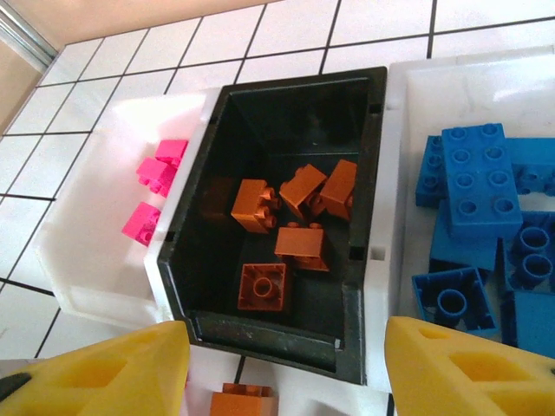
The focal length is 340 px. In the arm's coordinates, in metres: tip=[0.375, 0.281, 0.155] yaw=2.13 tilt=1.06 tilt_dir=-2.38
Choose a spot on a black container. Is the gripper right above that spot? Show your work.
Black container: pixel (286, 87)
Going straight down, the gripper lands at: (354, 378)
Gap right in the image ~ -0.015 m
Gap up in the image ~ 0.176 m
Image right, in the arm's axes = (cos(yaw), sin(yaw)) = (cos(2.13), sin(2.13)) = (-0.531, 0.848)
Image up, in the arm's axes = (-sin(yaw), cos(yaw)) = (-0.848, -0.531)
Move = gap right * image right + gap up * image up = -0.015 * (-0.531, 0.848) + 0.176 * (-0.848, -0.531) = (-0.141, -0.106) m
Goal = tip + move = (0.375, 0.281) + (-0.141, -0.106) = (0.234, 0.175) m
Length of the move = sqrt((-0.141)**2 + (-0.106)**2) = 0.176 m
Lined up (within 0.02 m)? 0.176 >= 0.02, so no
